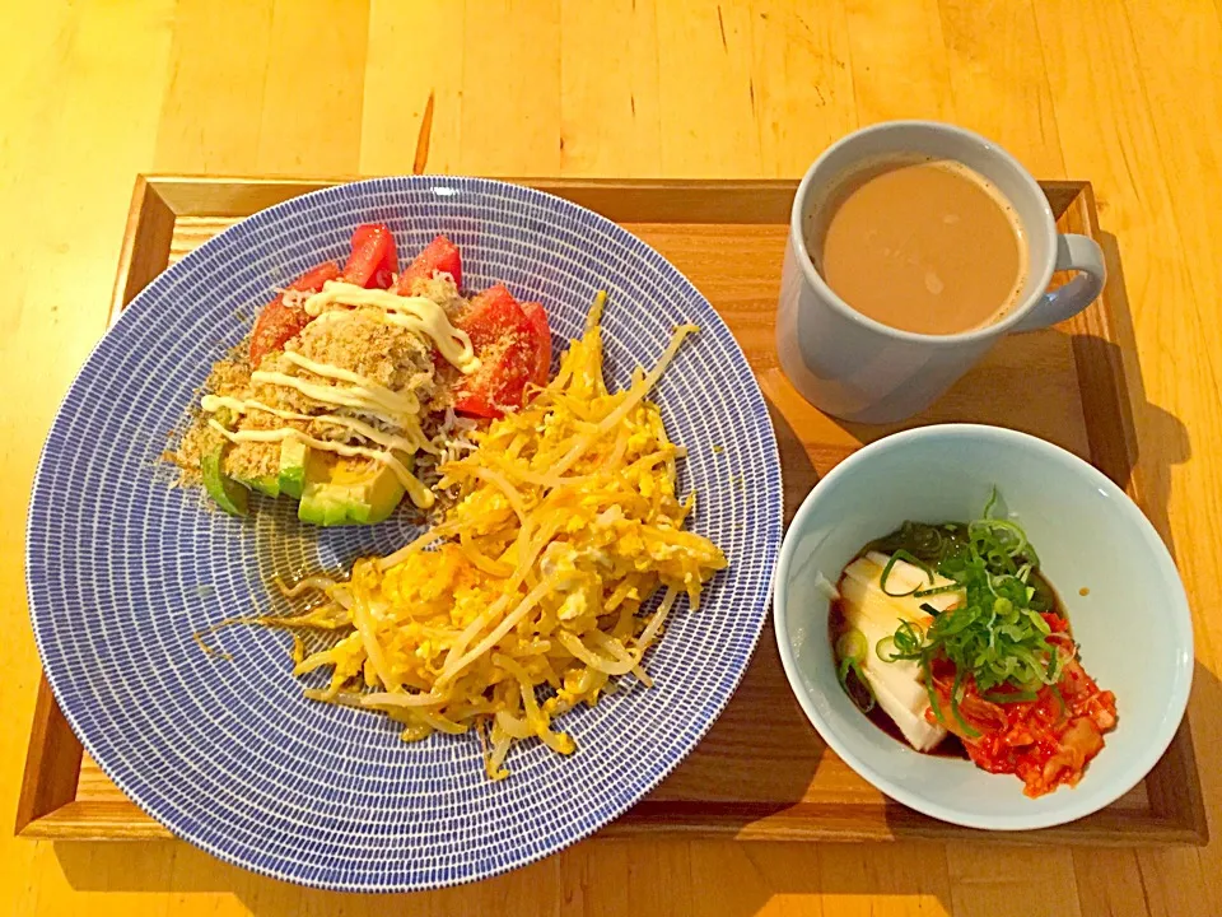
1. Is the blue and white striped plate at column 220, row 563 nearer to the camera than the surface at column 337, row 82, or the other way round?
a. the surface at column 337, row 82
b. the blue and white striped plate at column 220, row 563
b
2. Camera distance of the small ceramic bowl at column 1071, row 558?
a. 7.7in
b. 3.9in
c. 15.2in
c
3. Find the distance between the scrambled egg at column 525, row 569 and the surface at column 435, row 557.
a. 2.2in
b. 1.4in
b
